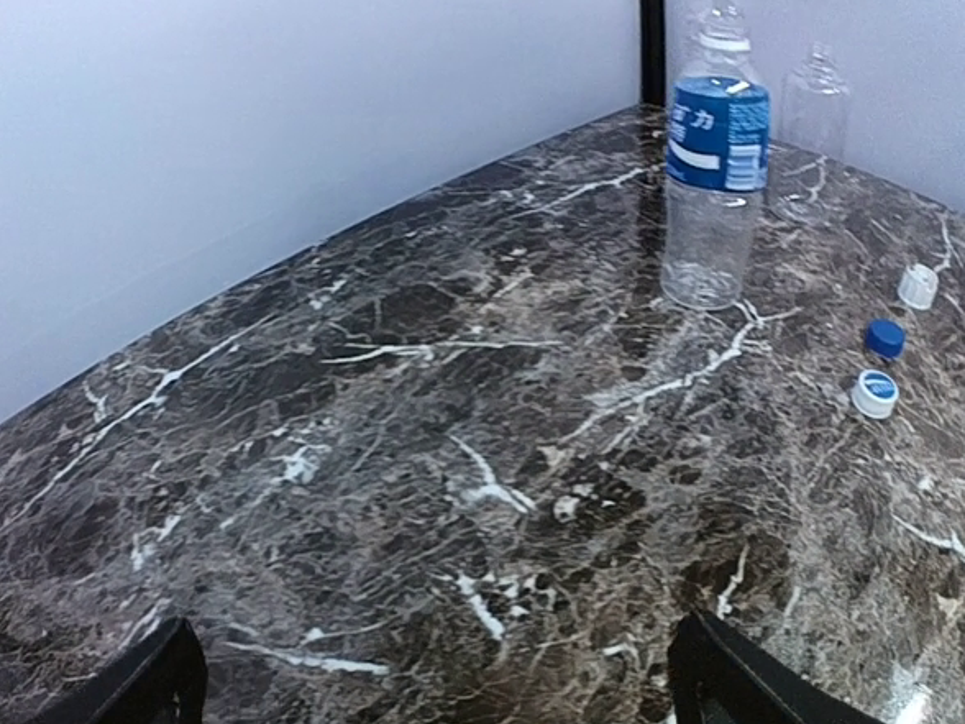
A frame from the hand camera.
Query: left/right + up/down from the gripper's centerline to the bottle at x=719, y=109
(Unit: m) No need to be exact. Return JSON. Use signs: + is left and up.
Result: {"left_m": -0.17, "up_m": 0.10}
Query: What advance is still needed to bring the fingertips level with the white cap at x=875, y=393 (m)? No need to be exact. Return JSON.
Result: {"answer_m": 0.18}
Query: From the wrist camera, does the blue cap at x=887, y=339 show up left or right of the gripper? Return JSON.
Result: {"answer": "right"}
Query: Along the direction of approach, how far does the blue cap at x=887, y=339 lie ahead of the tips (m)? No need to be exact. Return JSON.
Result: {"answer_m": 0.23}
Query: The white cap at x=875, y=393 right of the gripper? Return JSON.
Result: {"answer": true}
